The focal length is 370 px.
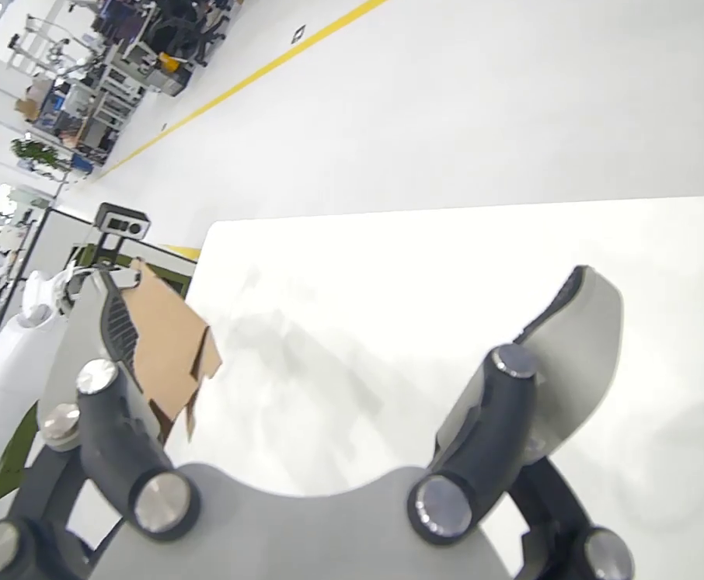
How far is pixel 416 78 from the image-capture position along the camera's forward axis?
1403mm

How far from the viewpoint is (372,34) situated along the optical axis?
168.8cm

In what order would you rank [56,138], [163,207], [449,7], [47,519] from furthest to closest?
1. [56,138]
2. [163,207]
3. [449,7]
4. [47,519]

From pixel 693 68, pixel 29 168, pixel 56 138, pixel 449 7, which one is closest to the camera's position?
pixel 693 68

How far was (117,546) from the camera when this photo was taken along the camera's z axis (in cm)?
5.5

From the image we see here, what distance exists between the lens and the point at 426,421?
0.375 m

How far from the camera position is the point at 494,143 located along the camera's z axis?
110.2 cm

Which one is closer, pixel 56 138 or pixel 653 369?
pixel 653 369

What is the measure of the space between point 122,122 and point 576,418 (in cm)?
606.9

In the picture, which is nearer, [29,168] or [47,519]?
[47,519]

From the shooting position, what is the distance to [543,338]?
8.1 cm

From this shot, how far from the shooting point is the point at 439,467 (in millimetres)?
68

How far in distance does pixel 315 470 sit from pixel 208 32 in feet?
12.759

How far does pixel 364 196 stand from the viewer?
1431 millimetres

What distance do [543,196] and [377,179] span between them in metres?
0.625

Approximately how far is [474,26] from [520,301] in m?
1.385

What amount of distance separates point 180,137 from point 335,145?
2379mm

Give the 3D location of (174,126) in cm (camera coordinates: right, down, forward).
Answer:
(-181.2, -166.6, 342.7)

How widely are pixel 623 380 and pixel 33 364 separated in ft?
2.137

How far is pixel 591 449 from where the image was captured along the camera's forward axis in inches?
11.08

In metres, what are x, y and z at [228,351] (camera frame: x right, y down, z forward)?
(-0.218, 0.104, 0.643)

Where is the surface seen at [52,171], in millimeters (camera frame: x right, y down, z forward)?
(-4644, -1811, 5049)
